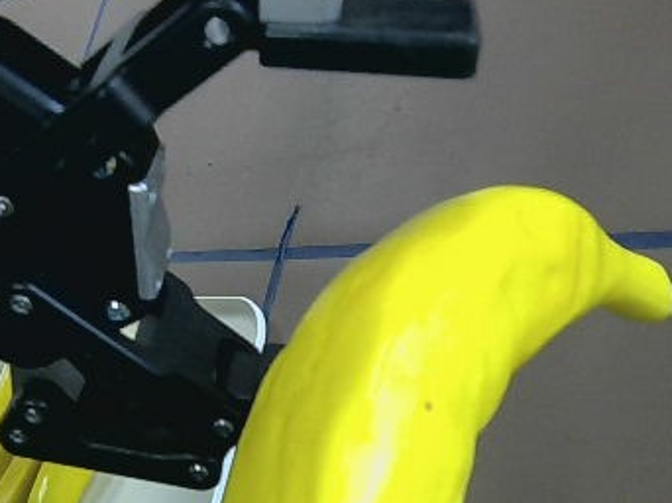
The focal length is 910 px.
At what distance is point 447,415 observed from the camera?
0.461ft

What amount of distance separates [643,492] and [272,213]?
0.360 meters

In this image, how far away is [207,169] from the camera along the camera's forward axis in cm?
79.6

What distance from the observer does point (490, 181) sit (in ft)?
1.957

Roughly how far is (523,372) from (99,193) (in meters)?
0.384

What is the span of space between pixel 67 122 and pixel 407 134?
19.64 inches

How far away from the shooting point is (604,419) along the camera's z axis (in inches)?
19.08

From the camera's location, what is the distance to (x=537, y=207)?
170mm

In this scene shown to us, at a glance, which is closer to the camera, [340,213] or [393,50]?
[393,50]

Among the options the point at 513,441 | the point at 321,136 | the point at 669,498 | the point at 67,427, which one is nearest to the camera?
the point at 67,427

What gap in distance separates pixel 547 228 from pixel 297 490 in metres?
0.069

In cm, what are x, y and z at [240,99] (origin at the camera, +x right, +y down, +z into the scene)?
(-8.4, -13.3, 80.5)

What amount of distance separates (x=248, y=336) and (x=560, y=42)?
287 mm

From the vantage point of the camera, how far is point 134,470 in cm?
23.9

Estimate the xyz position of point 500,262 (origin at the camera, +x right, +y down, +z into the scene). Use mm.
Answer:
(28, 2, 159)

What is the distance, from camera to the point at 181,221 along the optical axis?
789 millimetres

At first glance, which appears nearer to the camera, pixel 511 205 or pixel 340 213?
pixel 511 205

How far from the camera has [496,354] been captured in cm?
15.2

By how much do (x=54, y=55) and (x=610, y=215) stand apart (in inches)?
16.11

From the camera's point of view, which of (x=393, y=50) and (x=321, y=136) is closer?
(x=393, y=50)

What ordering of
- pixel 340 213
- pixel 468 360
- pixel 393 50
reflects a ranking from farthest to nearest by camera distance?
1. pixel 340 213
2. pixel 393 50
3. pixel 468 360

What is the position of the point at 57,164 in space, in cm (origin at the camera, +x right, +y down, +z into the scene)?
(-5.5, -1.8, 17.8)

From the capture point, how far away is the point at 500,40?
640 millimetres
